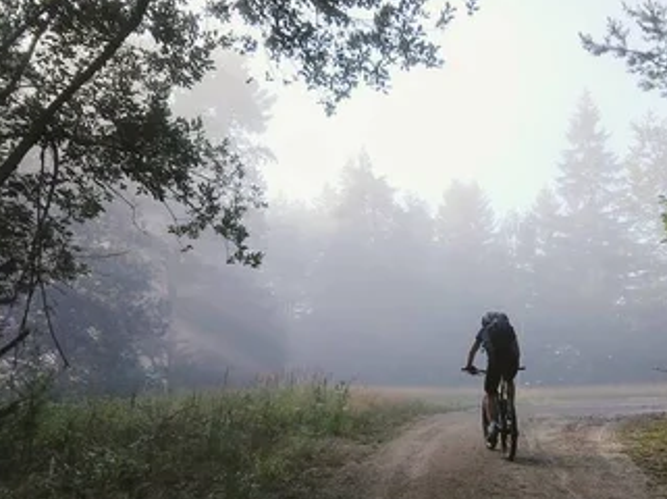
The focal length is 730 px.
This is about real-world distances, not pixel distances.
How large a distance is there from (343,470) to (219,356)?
1888 inches

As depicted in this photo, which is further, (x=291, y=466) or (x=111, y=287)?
(x=111, y=287)

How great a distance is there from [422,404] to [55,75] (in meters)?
14.3

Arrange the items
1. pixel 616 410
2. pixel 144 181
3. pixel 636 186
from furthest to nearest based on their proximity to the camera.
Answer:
pixel 636 186 → pixel 616 410 → pixel 144 181

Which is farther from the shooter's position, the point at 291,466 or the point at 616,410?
the point at 616,410

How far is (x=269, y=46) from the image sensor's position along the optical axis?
11.3 meters

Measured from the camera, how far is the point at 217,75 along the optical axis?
5604cm

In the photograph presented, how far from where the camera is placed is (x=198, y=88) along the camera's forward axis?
5820 cm

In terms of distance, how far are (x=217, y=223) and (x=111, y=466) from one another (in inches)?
172

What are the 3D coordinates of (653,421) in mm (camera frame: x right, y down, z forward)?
(7029, 3767, 15299)

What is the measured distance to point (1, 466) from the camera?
884 cm

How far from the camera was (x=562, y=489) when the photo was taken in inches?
336

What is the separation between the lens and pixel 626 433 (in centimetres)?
1326

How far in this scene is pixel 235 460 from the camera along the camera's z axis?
9.98m

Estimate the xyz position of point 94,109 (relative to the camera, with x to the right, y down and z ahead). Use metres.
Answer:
(-3.42, -2.02, 11.00)

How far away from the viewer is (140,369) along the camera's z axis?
41.8 m

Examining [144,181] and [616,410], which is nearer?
[144,181]

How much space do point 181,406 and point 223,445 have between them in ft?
10.4

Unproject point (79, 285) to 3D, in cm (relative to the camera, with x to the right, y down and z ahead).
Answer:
(-1267, 189, 3814)

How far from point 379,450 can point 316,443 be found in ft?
3.59

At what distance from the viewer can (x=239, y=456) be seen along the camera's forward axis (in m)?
10.1

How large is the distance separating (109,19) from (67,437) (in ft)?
18.1

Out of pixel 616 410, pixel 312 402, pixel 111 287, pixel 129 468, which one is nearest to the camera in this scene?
pixel 129 468
